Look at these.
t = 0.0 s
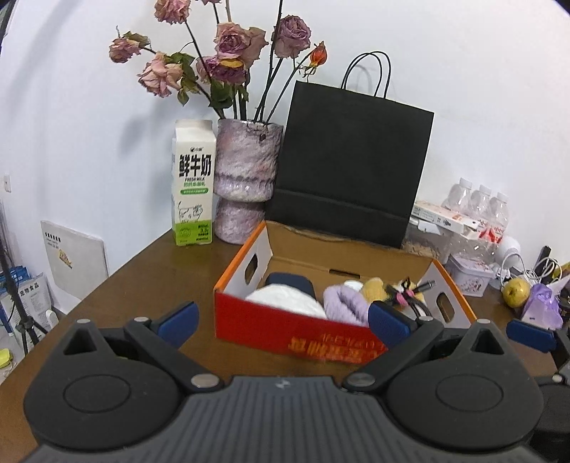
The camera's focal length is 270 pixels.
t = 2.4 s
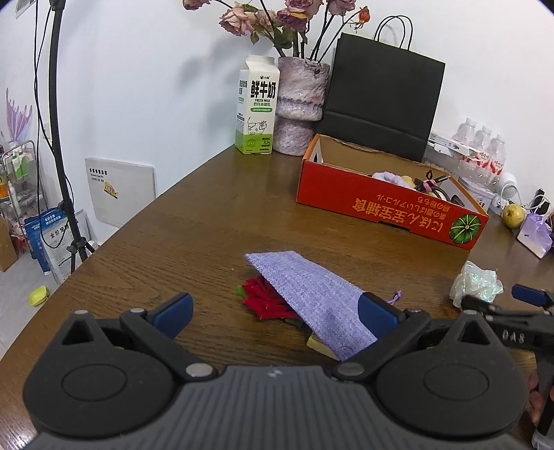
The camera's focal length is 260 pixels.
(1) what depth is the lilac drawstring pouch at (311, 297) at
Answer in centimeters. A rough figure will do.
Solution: 20
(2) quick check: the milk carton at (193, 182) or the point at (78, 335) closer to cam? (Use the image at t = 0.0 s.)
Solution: point at (78, 335)
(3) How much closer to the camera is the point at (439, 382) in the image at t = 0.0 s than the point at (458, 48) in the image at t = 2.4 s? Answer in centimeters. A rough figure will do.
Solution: 38
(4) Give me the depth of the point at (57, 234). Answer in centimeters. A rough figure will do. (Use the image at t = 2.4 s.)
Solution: 91
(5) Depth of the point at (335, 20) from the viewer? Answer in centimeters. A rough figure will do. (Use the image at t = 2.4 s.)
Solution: 49
